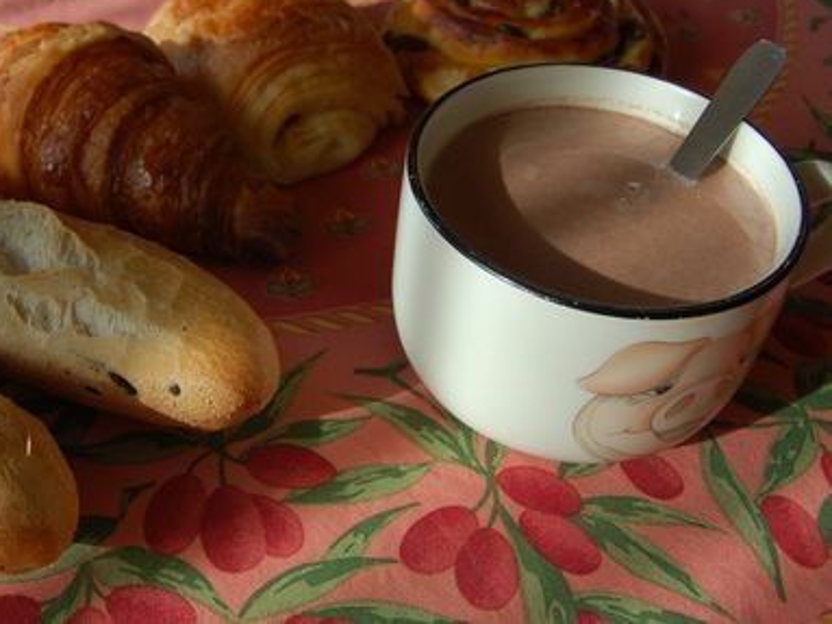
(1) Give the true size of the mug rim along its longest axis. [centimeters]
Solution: Probably 10.0 centimetres.
